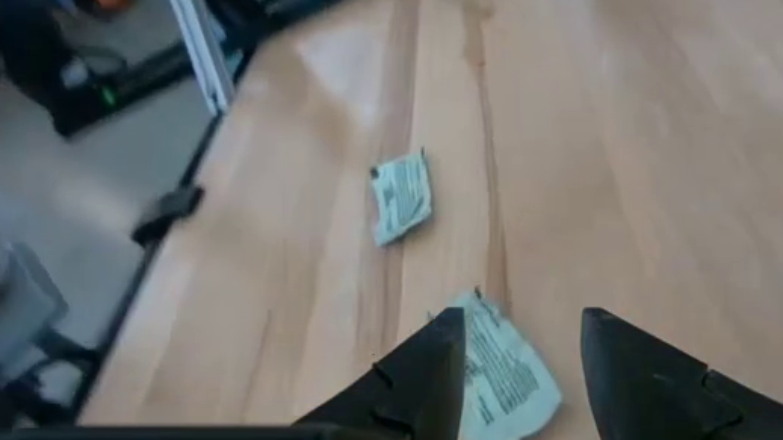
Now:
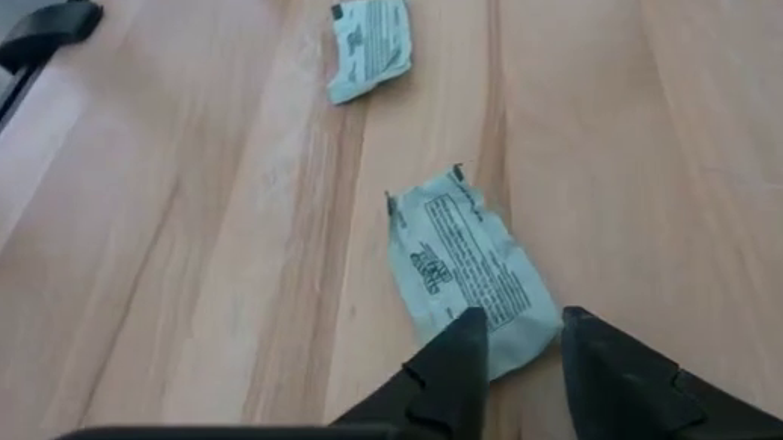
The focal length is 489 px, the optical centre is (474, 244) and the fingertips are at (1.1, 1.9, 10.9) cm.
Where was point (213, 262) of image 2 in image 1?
[300, 381]
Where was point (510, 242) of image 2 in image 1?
[520, 341]
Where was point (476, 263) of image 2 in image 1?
[498, 359]
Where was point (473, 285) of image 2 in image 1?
[497, 376]
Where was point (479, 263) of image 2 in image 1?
[500, 359]
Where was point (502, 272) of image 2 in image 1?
[517, 364]
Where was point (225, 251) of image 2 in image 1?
[308, 372]
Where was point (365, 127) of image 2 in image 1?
[402, 263]
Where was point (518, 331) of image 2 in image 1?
[531, 406]
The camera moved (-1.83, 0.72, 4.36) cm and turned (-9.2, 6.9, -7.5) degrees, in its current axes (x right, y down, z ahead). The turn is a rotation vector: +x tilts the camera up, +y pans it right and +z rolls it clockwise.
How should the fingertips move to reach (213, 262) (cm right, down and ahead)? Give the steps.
Same point in image 1: (300, 381)
Lens distortion: small
With the camera's turn undone = (300, 381) rotated by (9.2, -6.9, 7.5) degrees = (224, 276)
Parallax in y = 276 - 262 = 14 px
Pixels from centre = 276 - 244 = 32 px
Depth = (focal length * move down - pixels from centre * move ahead) / parallax = (489 * 0.72 - 32 * 4.36) / 14 = (352.08 - 139.52) / 14 = 212.56 / 14 = 15.2 cm
Right of the camera = (x - centre x) * depth / focal length = (213 - 474) * 15.2 / 489 = -8.1 cm
Down from the camera = (y - centre y) * depth / focal length = (262 - 244) * 15.2 / 489 = 0.6 cm
From the fingertips = (right, down, depth) - fingertips = (-8.1, 0.6, 15.2) - (1.1, 1.9, 10.9) = (-9.2, -1.3, 4.3) cm
Between the fingers? no
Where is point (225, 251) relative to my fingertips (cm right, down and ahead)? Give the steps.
Same point in image 1: (308, 372)
Lens distortion: small, but the point shifts too little to triangulate reliably
Depth by eye ~ 14.5 cm
Right of the camera = (x - centre x) * depth / focal length = (225 - 474) * 14.5 / 489 = -7.4 cm
Down from the camera = (y - centre y) * depth / focal length = (251 - 244) * 14.5 / 489 = 0.2 cm
From the fingertips = (right, down, depth) - fingertips = (-7.4, 0.2, 14.5) - (1.1, 1.9, 10.9) = (-8.5, -1.7, 3.6) cm
Between the fingers? no
